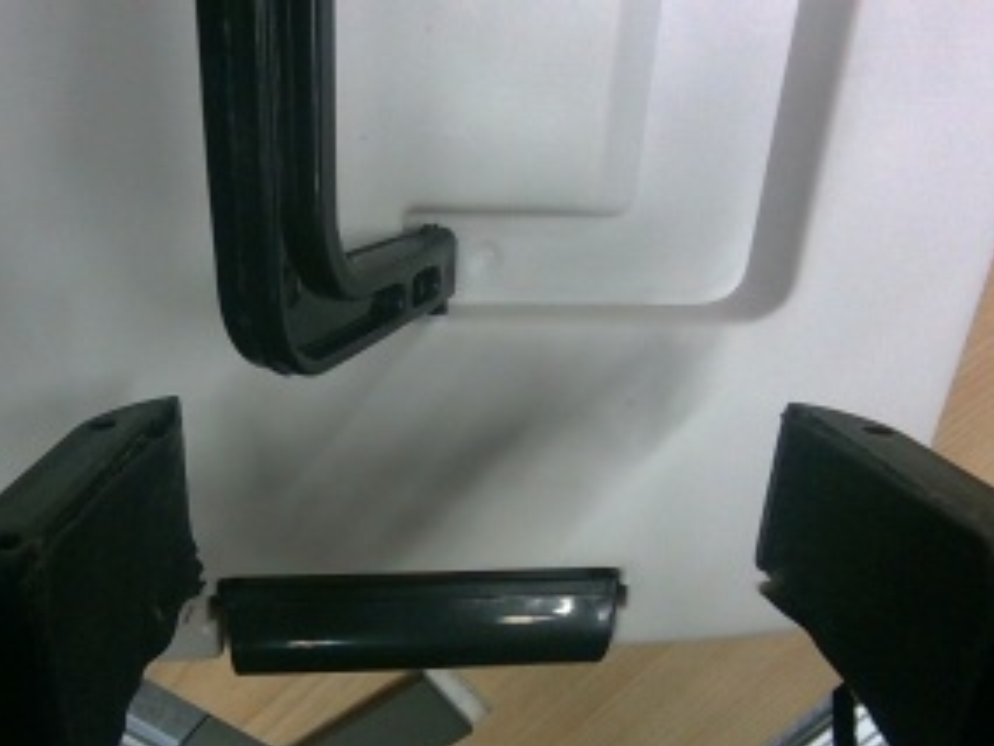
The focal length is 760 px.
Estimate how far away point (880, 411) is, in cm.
12.1
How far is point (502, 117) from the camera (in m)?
0.104
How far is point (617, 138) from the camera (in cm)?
10.7
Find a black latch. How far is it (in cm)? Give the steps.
Pixel: (418, 618)
Opposite edges: (222, 626), (614, 616)
Size in the image = √((614 − 222)² + (626 − 616)²) = 392 px
True size ≈ 6.6 cm
Depth = focal length × true size / size in the image = 760 × 6.6 / 392 = 12.8 cm
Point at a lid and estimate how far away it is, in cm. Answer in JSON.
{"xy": [15, 264], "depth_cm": 10.5}
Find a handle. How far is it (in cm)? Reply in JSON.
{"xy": [278, 225], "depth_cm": 6.6}
